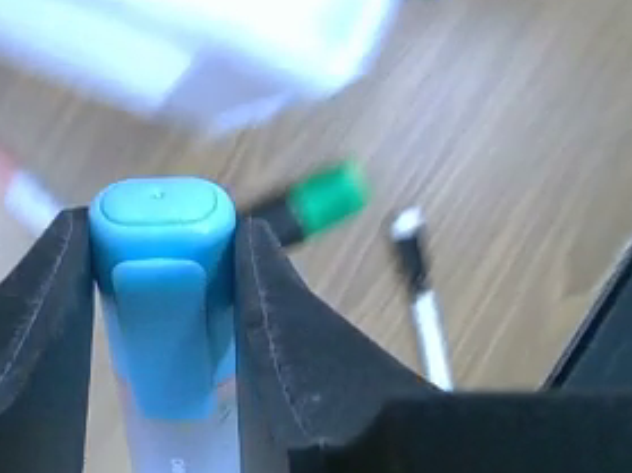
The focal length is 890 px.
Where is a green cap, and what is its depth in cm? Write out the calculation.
Location: (327, 195)
Edge pixels: (294, 214), (363, 179)
Apparent size = √((363 - 294)² + (214 - 179)²) = 77 px
Actual size ≈ 3.8 cm
Distance from the camera = focal length · actual size / apparent size = 890 · 3.8 / 77 = 43.9 cm
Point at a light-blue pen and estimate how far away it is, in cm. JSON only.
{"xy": [161, 234], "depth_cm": 13.4}
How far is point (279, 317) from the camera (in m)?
0.097
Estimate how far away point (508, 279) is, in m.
0.453
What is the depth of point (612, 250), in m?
0.461
